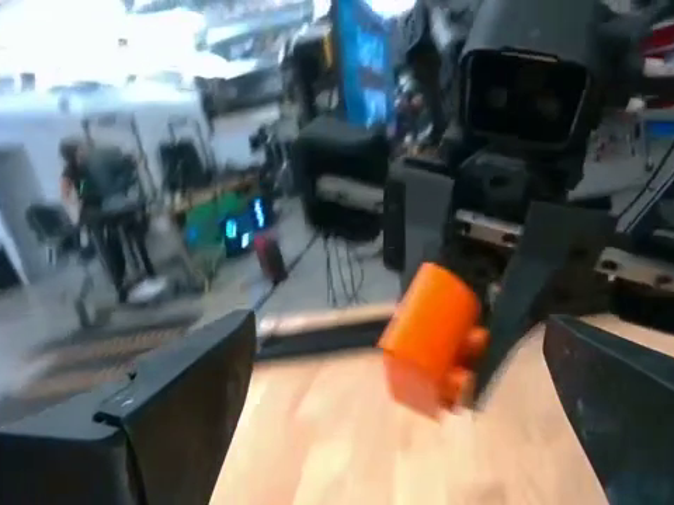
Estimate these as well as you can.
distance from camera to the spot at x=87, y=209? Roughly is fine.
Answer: approximately 147in
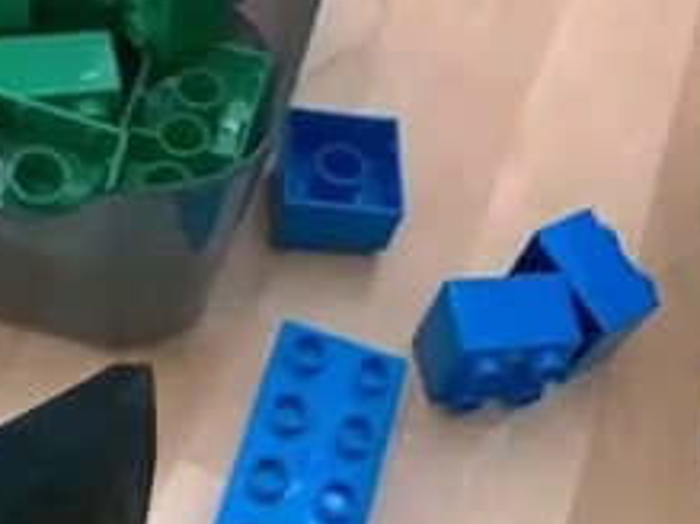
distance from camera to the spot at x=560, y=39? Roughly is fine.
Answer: approximately 14in
